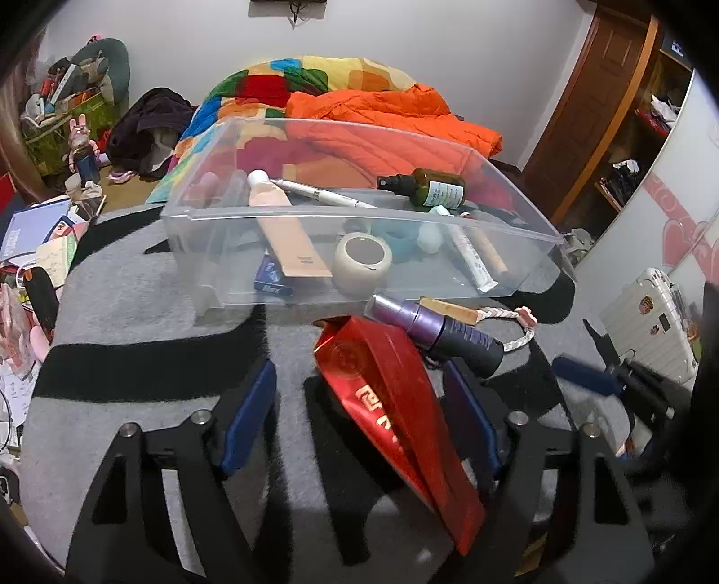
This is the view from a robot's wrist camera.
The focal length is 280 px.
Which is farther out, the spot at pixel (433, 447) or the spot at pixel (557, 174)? the spot at pixel (557, 174)
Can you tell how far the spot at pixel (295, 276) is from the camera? about 14.9 centimeters
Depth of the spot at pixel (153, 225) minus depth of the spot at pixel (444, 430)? about 8.7 centimeters
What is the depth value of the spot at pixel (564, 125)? about 143.0 centimeters
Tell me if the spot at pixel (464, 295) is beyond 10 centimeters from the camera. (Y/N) Y
